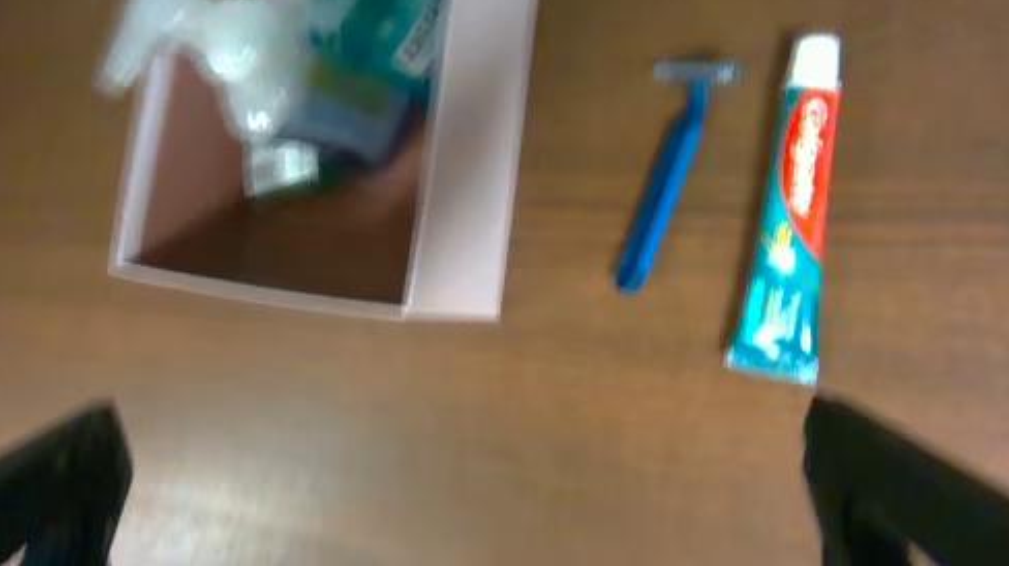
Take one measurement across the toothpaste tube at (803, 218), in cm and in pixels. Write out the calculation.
True size ≈ 14.2 cm
Edge pixels: (769, 377), (839, 52)
Size in pixels = sqrt((839 - 769)^2 + (377 - 52)^2) = 332 px
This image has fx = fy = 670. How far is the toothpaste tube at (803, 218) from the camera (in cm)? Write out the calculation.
Distance = focal length * true size / size in pixels = 670 * 14.2 / 332 = 28.7 cm
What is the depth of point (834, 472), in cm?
8.5
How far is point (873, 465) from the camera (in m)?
0.078
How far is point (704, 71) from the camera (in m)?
0.324
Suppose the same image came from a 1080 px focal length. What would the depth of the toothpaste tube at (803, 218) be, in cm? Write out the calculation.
Distance = focal length * true size / size in pixels = 1080 * 14.2 / 332 = 46.2 cm
